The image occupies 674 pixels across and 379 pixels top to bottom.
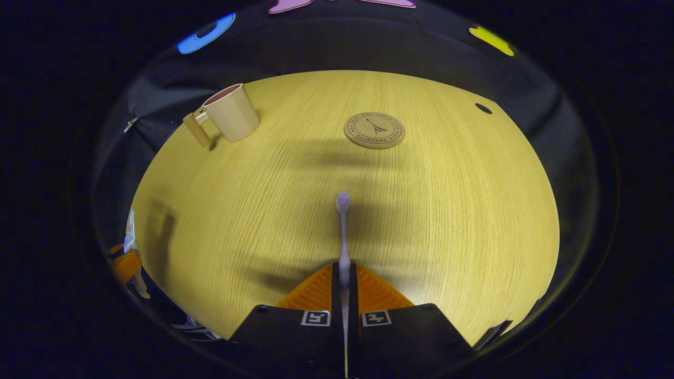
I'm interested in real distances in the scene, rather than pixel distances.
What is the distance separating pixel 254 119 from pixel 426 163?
0.982ft

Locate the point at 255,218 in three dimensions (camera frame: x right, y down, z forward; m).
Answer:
(-0.102, 0.034, 0.189)

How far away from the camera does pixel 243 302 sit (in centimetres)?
13.7

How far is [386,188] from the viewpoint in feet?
0.63

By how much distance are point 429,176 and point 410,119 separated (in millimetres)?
132

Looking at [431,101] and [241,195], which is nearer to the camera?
[241,195]

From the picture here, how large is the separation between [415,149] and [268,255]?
0.804 feet

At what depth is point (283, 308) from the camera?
6.7cm

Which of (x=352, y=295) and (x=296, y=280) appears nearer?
(x=352, y=295)

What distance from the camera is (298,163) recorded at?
221mm

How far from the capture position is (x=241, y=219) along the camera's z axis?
0.620 feet

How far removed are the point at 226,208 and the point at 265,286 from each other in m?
0.13

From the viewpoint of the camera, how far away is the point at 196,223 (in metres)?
0.19

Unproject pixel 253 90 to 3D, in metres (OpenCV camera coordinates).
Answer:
(-0.266, -0.367, 0.384)

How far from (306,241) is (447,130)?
0.30 meters

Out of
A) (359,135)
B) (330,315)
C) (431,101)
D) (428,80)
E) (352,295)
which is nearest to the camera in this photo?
(330,315)

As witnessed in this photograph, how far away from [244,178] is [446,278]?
11.74 inches

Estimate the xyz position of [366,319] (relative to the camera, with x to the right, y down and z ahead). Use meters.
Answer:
(0.014, 0.071, 0.062)

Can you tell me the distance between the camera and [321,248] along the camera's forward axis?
0.17m

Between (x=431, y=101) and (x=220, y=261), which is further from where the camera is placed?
(x=431, y=101)

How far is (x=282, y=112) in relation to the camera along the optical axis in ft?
0.95

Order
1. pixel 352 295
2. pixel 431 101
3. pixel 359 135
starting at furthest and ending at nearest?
pixel 431 101 → pixel 359 135 → pixel 352 295

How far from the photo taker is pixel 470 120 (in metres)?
0.24
